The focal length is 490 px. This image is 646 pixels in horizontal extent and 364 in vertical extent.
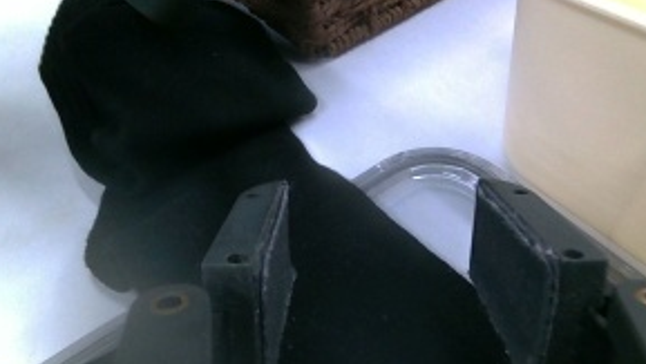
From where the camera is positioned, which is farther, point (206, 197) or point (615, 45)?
point (206, 197)

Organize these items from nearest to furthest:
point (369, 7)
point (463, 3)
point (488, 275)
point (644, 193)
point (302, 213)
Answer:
point (488, 275), point (644, 193), point (302, 213), point (369, 7), point (463, 3)

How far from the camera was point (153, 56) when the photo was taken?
7.45 inches

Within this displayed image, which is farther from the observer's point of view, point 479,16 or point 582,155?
point 479,16

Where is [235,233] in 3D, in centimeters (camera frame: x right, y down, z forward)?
(-1.4, 0.9, 8.1)

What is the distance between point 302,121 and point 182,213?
68mm

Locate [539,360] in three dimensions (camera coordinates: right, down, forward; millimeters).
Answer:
(34, 28, 73)

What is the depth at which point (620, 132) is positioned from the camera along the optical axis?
0.395 ft

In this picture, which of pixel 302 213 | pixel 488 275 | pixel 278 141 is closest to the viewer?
pixel 488 275

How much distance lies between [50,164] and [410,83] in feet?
0.52

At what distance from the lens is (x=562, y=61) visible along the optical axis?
0.12m

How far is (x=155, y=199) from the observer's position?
0.552 ft

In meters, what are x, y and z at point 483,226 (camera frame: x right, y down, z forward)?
(0.031, 0.009, 0.093)

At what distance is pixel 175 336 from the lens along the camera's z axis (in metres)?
0.06

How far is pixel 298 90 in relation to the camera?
204mm

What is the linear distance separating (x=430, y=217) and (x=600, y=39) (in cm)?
7.5

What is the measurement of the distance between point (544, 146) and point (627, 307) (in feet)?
0.31

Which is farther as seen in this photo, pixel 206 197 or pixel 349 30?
pixel 349 30

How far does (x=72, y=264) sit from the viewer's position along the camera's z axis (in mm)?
173

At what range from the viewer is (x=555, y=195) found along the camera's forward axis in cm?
15.6

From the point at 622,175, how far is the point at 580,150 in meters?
0.01

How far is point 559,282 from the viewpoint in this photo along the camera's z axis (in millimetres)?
69

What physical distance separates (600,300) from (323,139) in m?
0.14
